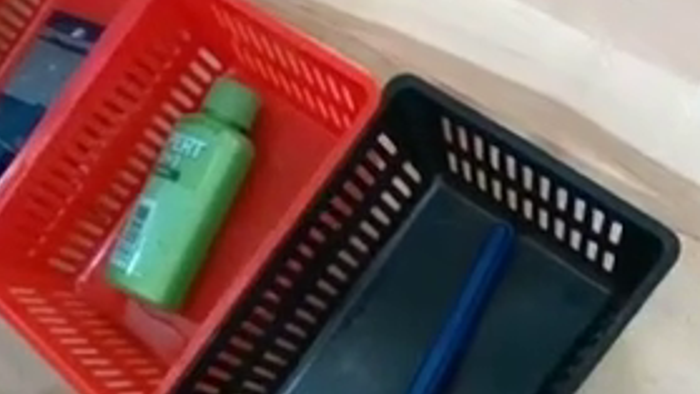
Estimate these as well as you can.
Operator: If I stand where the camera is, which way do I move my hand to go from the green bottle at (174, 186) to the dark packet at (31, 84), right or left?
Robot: left
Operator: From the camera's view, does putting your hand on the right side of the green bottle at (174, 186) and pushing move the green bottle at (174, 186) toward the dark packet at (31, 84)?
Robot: yes
